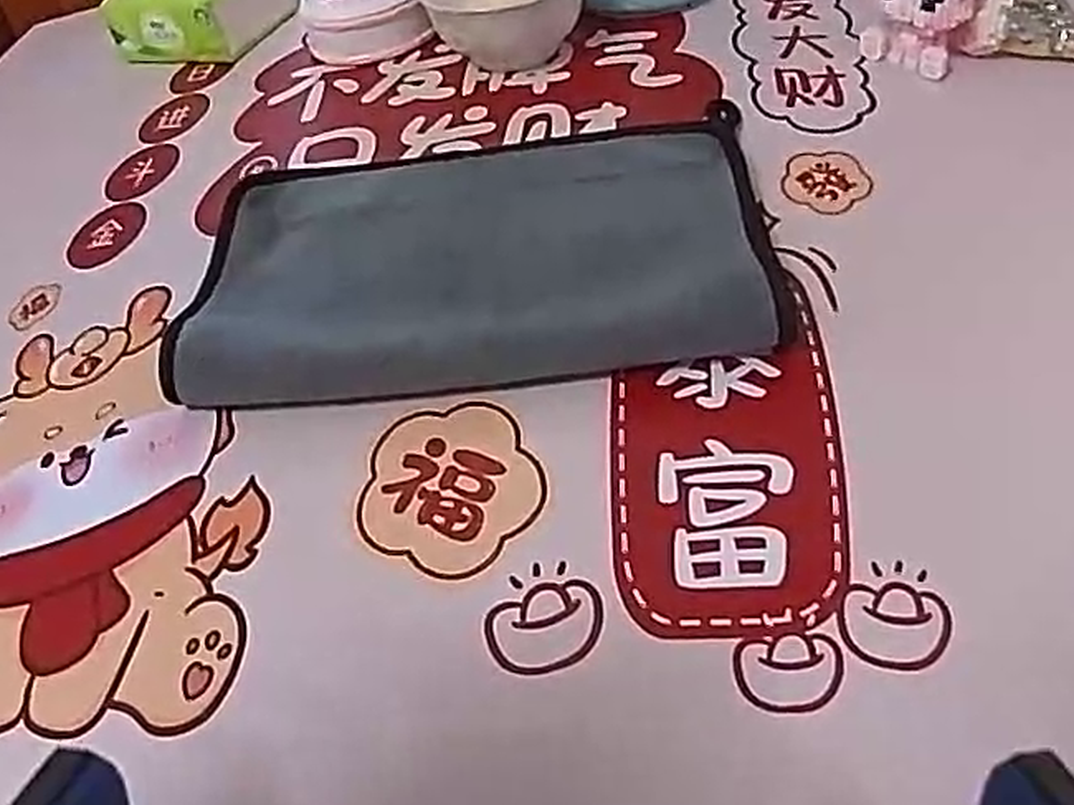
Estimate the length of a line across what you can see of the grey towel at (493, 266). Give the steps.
Physical size ≈ 29.1 cm
Edge pixels: (182, 315), (765, 225)
Size in the image = √((765 - 182)² + (315 - 225)²) = 590 px
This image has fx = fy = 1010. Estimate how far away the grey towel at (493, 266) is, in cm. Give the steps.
Distance = focal length × physical size / size in the image = 1010 × 29.1 / 590 = 49.8 cm
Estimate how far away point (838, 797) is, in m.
0.32
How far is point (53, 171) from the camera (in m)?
0.66
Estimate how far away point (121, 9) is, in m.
0.70
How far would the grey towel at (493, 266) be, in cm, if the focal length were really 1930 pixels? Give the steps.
Distance = focal length × physical size / size in the image = 1930 × 29.1 / 590 = 95.2 cm
